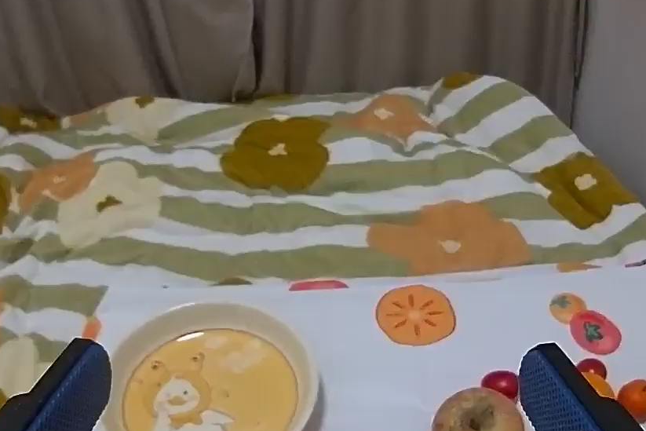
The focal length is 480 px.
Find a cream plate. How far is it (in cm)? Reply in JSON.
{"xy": [200, 378], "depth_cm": 41.9}
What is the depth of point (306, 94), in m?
1.466
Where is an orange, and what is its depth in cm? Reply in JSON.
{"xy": [414, 315], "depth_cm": 48.2}
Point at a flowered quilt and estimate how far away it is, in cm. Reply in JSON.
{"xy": [34, 216], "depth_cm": 95.4}
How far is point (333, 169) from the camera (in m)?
1.008
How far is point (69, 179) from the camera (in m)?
1.059
